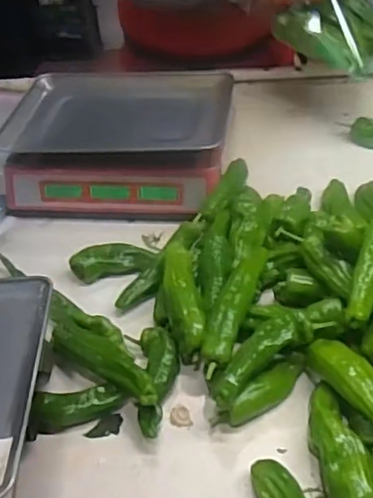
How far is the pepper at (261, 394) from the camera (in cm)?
58.6
